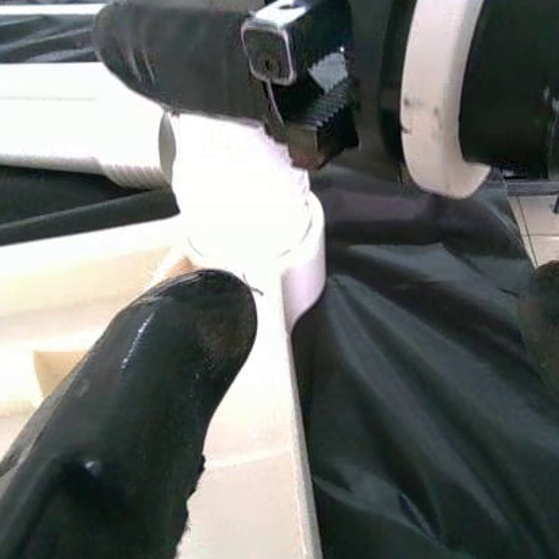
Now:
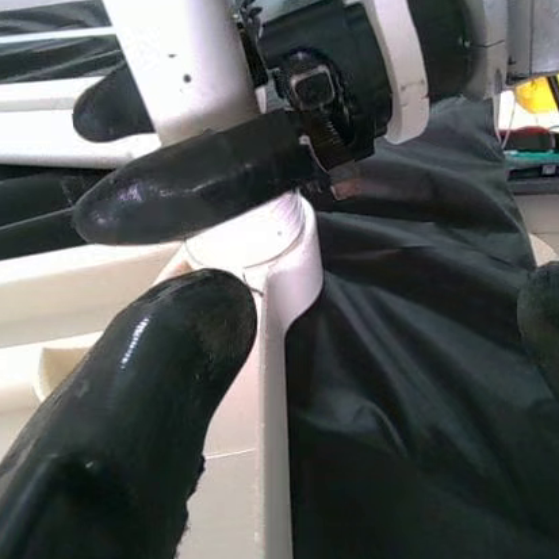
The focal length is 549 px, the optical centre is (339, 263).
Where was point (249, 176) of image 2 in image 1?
moved
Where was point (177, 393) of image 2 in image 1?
on the gripper
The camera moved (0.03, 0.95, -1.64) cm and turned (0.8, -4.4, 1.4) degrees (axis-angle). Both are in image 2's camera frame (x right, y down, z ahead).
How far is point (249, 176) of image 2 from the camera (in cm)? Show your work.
Match in image 1: it moved, so can't triangulate
Estimated depth ≈ 16.2 cm
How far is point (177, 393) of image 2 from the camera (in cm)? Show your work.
Match in image 1: it moves with the camera, so can't triangulate
Estimated depth ≈ 6.9 cm
